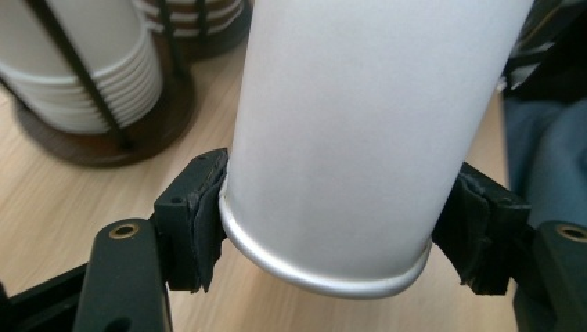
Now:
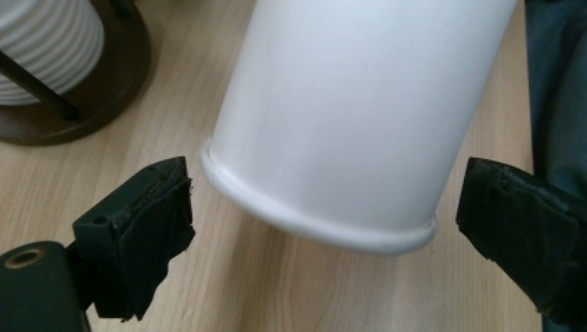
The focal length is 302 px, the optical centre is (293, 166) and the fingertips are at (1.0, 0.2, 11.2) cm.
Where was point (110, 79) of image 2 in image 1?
[160, 122]
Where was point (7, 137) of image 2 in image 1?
[68, 157]
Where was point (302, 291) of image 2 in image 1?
[302, 325]
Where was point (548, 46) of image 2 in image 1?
[522, 137]
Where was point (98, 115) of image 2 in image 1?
[143, 150]
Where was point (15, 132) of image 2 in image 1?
[76, 154]
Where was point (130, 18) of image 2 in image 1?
[183, 78]
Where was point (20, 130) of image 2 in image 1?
[80, 153]
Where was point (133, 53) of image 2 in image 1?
[182, 104]
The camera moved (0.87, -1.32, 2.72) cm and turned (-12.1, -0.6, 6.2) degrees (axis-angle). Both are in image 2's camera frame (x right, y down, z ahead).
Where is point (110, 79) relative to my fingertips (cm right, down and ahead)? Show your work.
Match in image 1: (160, 122)
Lens distortion: small
Corrected for the turn = (160, 122) rotated by (12.1, 0.6, -6.2) degrees = (150, 70)
Shift in x = 150 - 110 = 40 px
Pixels from centre = 150 - 293 = -143 px
Depth = (focal length · move right - pixels from centre · move ahead) / shift = (302 · 0.87 - (-143) · 2.72) / 40 = (262.74 - (-388.96)) / 40 = 651.7 / 40 = 16.3 cm
Right of the camera = (x - centre x) · depth / focal length = (110 - 293) · 16.3 / 302 = -9.9 cm
Down from the camera = (y - centre y) · depth / focal length = (79 - 166) · 16.3 / 302 = -4.7 cm
From the fingertips = (right, down, depth) - fingertips = (-9.9, -4.7, 16.3) - (1.0, 0.2, 11.2) = (-10.9, -4.9, 5.1) cm
Between the fingers? no
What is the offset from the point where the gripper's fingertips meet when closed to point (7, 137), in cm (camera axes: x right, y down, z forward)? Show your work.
Match in image 1: (68, 157)
Lens distortion: small
Corrected for the turn = (68, 157) rotated by (12.1, 0.6, -6.2) degrees = (65, 117)
Shift in x = 65 - 7 = 58 px
Pixels from centre = 65 - 293 = -228 px
Depth = (focal length · move right - pixels from centre · move ahead) / shift = (302 · 0.87 - (-228) · 2.72) / 58 = (262.74 - (-620.16)) / 58 = 882.9 / 58 = 15.2 cm
Right of the camera ≈ -14.6 cm
Down from the camera ≈ -1.5 cm
From the fingertips = (right, down, depth) - fingertips = (-14.6, -1.5, 15.2) - (1.0, 0.2, 11.2) = (-15.6, -1.7, 4.0) cm
Between the fingers? no
